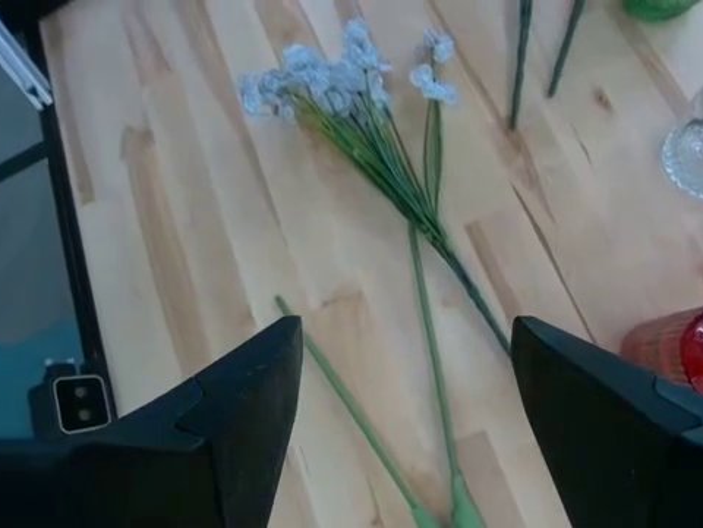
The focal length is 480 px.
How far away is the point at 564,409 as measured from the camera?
8.3cm

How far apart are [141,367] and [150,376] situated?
12 millimetres

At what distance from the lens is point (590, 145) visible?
32.9 centimetres

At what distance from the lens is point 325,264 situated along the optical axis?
37.3 cm

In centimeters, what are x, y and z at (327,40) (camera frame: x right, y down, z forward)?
(-2.1, -19.4, 41.3)

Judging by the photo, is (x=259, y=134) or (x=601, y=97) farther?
(x=259, y=134)

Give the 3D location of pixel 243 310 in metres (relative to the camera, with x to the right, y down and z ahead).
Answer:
(-0.086, 0.037, 0.386)

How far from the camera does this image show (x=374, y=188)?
0.37m

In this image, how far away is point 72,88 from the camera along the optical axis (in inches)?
19.57

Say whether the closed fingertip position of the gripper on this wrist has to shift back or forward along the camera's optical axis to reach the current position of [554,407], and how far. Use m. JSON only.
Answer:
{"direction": "back", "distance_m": 0.022}

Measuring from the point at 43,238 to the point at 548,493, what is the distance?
66.97 inches

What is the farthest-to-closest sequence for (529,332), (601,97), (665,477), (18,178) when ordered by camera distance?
1. (18,178)
2. (601,97)
3. (529,332)
4. (665,477)

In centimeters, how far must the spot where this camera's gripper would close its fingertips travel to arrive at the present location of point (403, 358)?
23.8

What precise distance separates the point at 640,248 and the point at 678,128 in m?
0.08

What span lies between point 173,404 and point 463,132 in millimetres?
335

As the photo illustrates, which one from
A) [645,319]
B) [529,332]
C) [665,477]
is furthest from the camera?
[645,319]

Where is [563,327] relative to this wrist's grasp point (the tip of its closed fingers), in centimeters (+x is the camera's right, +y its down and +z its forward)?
(12.6, 2.5, 20.3)

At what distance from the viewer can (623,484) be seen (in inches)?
2.67

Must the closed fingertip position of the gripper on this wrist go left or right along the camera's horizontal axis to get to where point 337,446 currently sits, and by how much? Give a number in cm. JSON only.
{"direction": "left", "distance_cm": 2.5}

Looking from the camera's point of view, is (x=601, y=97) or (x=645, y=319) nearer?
(x=645, y=319)

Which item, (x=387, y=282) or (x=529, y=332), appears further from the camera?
(x=387, y=282)

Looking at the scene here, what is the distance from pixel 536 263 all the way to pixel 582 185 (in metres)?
0.06

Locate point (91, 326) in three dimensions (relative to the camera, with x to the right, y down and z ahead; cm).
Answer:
(-22.7, 5.5, 42.7)

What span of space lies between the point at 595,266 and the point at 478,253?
0.257 ft

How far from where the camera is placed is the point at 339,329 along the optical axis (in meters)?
0.36

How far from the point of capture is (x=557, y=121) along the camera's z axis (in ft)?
1.11

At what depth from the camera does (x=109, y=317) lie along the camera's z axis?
1.394 ft
